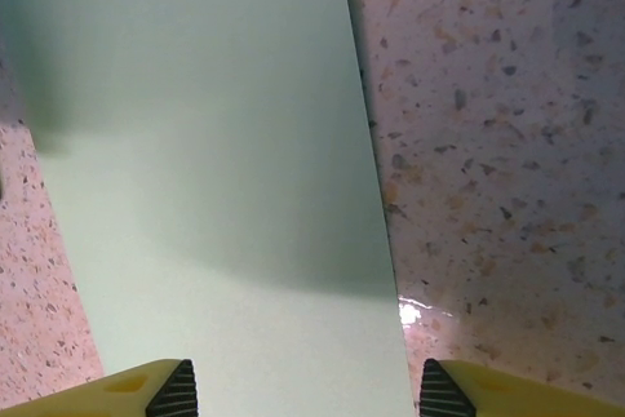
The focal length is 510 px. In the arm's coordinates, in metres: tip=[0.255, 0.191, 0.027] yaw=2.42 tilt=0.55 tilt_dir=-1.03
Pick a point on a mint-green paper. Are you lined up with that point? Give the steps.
Mint-green paper: at (174, 16)
Spot straight below the gripper: (357, 329)
Error right in the picture ≈ -0.045 m
Error up in the picture ≈ 0.066 m
Picture right, in the arm's axes = (cos(yaw), sin(yaw)) = (cos(2.42), sin(2.42)) = (-0.751, 0.661)
Picture up, in the arm's axes = (-sin(yaw), cos(yaw)) = (-0.661, -0.751)
Move = error right · picture right + error up · picture up = -0.045 · (-0.751, 0.661) + 0.066 · (-0.661, -0.751) = (-0.010, -0.079) m
New position = tip + move = (0.255, 0.191) + (-0.010, -0.079) = (0.245, 0.112) m
Distance to move = √((-0.010)² + (-0.079)²) = 0.080 m
Lined up (within 0.02 m)? 0.080 ≥ 0.02, so no
